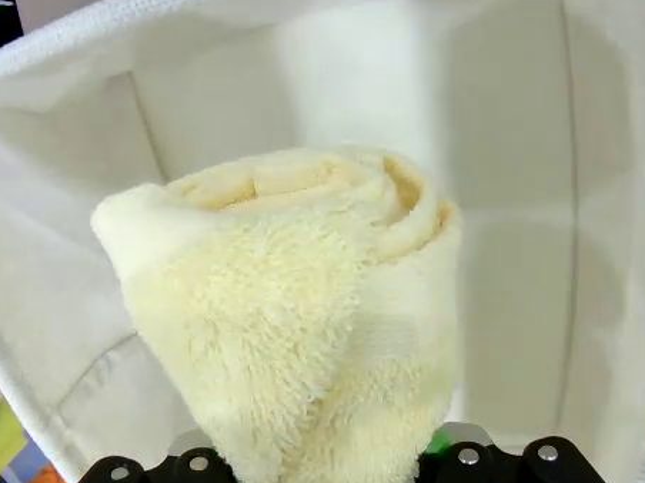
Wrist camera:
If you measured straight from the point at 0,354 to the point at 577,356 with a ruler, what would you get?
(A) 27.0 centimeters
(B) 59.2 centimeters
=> (A)
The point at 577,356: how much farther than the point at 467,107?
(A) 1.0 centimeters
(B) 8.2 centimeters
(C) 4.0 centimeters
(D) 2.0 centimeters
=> (C)
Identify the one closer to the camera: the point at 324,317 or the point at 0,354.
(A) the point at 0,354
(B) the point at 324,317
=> (B)
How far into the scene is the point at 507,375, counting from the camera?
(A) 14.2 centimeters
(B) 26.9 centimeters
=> (B)
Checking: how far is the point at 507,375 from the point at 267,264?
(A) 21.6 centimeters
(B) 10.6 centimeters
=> (A)
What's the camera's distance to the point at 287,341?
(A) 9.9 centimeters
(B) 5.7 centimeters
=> (A)
